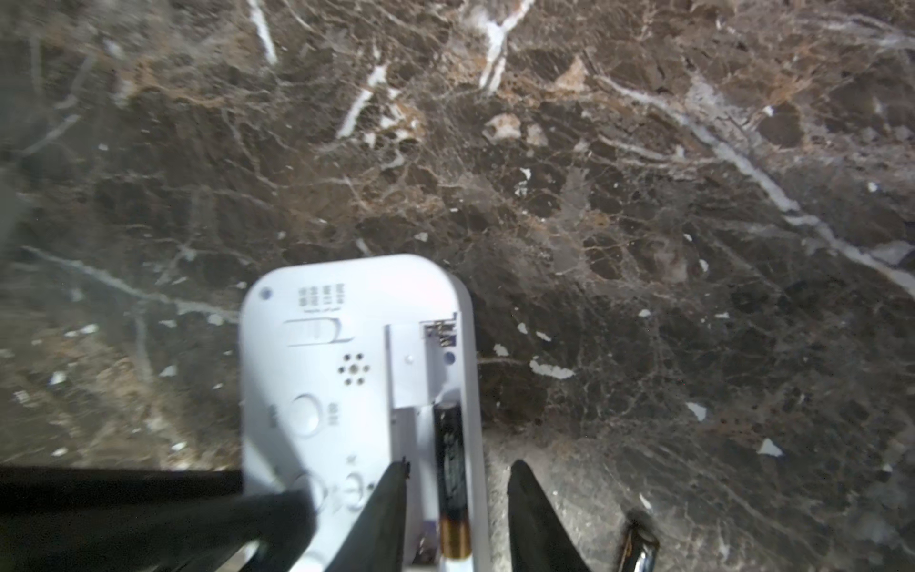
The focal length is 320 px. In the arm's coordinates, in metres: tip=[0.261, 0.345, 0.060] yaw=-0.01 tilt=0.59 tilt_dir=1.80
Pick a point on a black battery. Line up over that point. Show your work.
Black battery: at (450, 445)
Where the gripper would land: (456, 473)
Error right in the picture ≈ -0.002 m
Error up in the picture ≈ 0.008 m
Picture right, in the arm's axes = (cos(yaw), sin(yaw)) = (cos(-0.01), sin(-0.01)) = (1.000, -0.010)
Picture up, in the arm's axes = (-sin(yaw), cos(yaw)) = (0.010, 1.000)
Move = error right · picture right + error up · picture up = -0.002 · (1.000, -0.010) + 0.008 · (0.010, 1.000) = (-0.002, 0.008) m
Goal = tip + move = (0.261, 0.345) + (-0.002, 0.008) = (0.259, 0.353) m
Distance to move = √((-0.002)² + 0.008²) = 0.008 m
Lined up before the move (within 0.02 m)? 0.008 < 0.02, so yes
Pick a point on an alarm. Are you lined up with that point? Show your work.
Alarm: at (320, 376)
Where the gripper would land: (456, 473)
Error right in the picture ≈ -0.042 m
Error up in the picture ≈ 0.027 m
Picture right, in the arm's axes = (cos(yaw), sin(yaw)) = (cos(-0.01), sin(-0.01)) = (1.000, -0.010)
Picture up, in the arm's axes = (-sin(yaw), cos(yaw)) = (0.010, 1.000)
Move = error right · picture right + error up · picture up = -0.042 · (1.000, -0.010) + 0.027 · (0.010, 1.000) = (-0.042, 0.027) m
Goal = tip + move = (0.261, 0.345) + (-0.042, 0.027) = (0.219, 0.372) m
Distance to move = √((-0.042)² + 0.027²) = 0.050 m
Lined up (within 0.02 m)? 0.050 ≥ 0.02, so no
